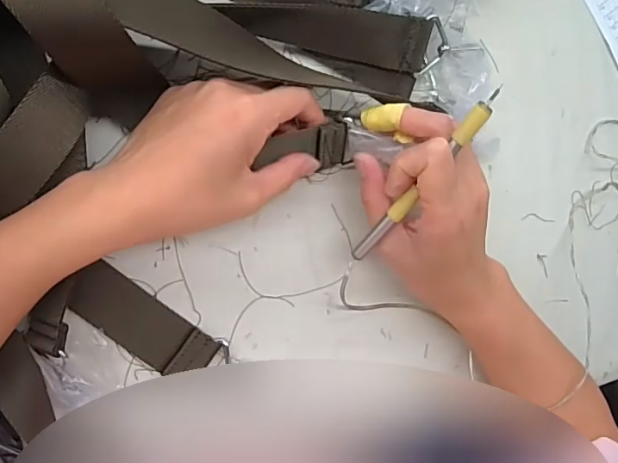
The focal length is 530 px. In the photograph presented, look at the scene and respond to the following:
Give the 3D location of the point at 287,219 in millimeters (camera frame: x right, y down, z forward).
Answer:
(-14, -8, 355)

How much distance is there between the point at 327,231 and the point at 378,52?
0.422 feet

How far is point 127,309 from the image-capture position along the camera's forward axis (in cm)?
32.3

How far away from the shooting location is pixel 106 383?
1.011 feet

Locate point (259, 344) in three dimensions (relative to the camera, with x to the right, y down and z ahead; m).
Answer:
(-0.031, 0.076, 0.351)

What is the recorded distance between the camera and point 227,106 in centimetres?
27.2

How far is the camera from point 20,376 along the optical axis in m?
0.282

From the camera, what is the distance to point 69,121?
0.266 metres

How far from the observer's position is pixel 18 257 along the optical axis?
240 millimetres

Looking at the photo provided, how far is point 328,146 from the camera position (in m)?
0.335

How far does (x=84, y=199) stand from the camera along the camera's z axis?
0.842 feet

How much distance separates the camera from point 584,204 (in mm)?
441

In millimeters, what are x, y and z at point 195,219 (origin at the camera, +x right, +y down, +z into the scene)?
(-60, -6, 274)
